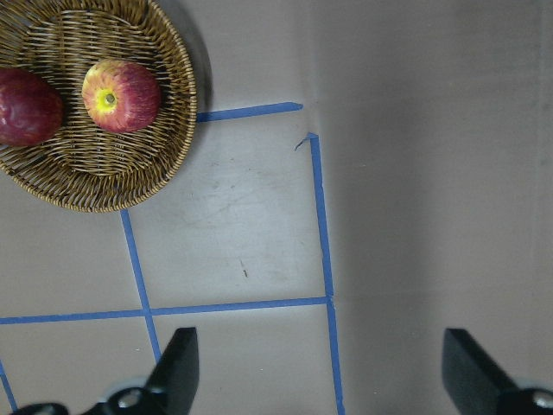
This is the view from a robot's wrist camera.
Give the depth of the spot at (30, 31) relative to the camera.

roughly 42.7cm

Give the depth of the spot at (488, 187) relative to the camera.

roughly 44.9cm

Give the depth of the spot at (410, 368) relative to the camera.

roughly 53.0cm

Give the depth of the spot at (311, 177) relative to the camera.

roughly 46.1cm

Give the depth of the spot at (136, 296) relative to the camera.

roughly 52.5cm

Give the depth of the spot at (27, 271) relative to the camera.

roughly 52.4cm

Camera-to-spot at (538, 249) range?

roughly 46.8cm

The spot at (30, 31) to the spot at (27, 271), how far?

roughly 29.5cm

